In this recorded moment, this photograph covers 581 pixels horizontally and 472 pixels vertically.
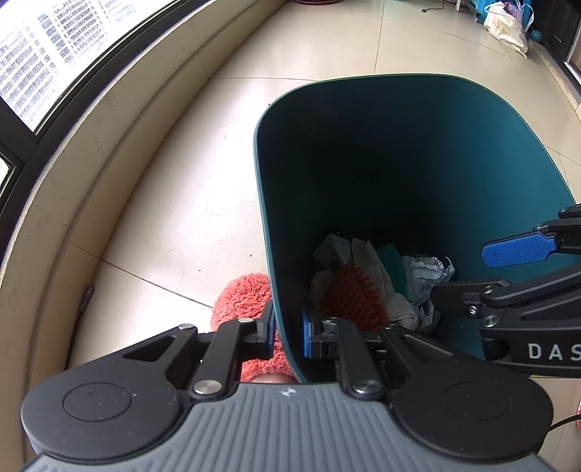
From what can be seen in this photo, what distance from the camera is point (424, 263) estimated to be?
0.313 meters

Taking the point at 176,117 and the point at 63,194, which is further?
the point at 176,117

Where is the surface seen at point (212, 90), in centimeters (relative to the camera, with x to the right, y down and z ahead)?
(-21.3, -41.2, 63.3)

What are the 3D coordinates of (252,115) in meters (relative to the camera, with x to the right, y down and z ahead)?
(-0.088, -0.289, 0.565)

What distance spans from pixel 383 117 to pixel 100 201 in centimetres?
53.3

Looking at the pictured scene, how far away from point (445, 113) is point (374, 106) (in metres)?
0.068

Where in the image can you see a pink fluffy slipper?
[247, 297]

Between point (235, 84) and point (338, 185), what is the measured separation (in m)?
0.538

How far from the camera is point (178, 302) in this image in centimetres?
42.5

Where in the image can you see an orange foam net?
(348, 297)

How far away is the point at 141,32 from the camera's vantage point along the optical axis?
0.416 metres

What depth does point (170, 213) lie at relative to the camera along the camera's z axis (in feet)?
1.625

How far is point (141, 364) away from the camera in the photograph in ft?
0.213

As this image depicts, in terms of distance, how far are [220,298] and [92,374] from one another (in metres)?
0.318

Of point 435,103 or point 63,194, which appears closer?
point 435,103

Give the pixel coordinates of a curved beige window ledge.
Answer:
[108,145]

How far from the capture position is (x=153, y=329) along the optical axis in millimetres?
413

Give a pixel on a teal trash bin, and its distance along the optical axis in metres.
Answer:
(453,120), 0.191 metres

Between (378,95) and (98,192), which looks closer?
(378,95)

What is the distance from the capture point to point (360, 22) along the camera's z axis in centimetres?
72.1

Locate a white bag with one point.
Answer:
[508,25]

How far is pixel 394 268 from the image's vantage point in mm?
331
